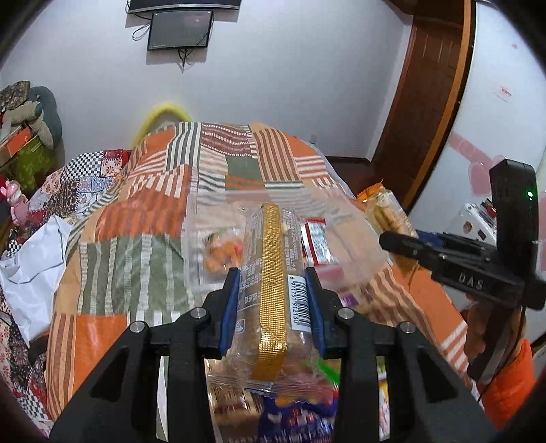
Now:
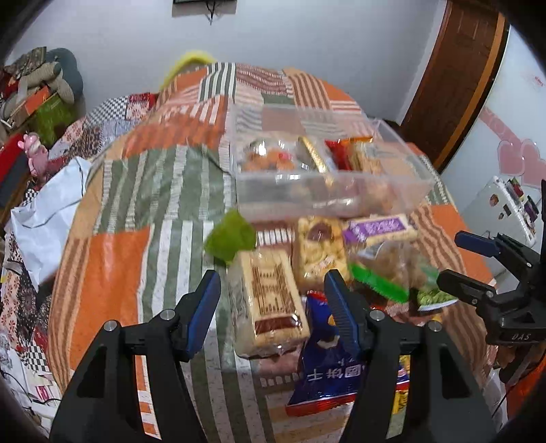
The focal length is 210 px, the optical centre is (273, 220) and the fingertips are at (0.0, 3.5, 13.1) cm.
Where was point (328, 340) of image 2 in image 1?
[275, 414]
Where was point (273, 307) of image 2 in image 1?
[227, 397]
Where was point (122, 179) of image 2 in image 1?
[97, 263]
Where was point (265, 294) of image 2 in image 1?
[221, 389]
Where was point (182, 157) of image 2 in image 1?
[148, 247]
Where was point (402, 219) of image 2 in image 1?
[355, 294]
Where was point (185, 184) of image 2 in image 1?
[152, 275]
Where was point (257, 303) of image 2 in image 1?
[214, 395]
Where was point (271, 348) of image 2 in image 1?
[228, 423]
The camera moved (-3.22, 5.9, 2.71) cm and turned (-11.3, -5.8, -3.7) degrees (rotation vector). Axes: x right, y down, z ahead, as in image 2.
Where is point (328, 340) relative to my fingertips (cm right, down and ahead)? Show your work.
In image 1: (275, 414)
Lens distortion: too large to triangulate
Depth ≈ 12.0 cm
Right of the camera ≈ 3.7 cm
Down from the camera ≈ 8.1 cm
Offset = (right, down, depth) - fingertips = (3.7, 8.1, 12.0) - (0.0, 3.5, 13.1) = (3.7, 4.6, -1.1) cm
Between the fingers? no
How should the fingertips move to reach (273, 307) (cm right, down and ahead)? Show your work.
In image 1: (227, 397)
Lens distortion: too large to triangulate
Depth ≈ 12.4 cm
Right of the camera ≈ 0.0 cm
Down from the camera ≈ 5.5 cm
Offset = (right, down, depth) - fingertips = (0.0, 5.5, 12.4) - (0.0, 3.5, 13.1) = (0.0, 2.0, -0.7) cm
Between the fingers? maybe
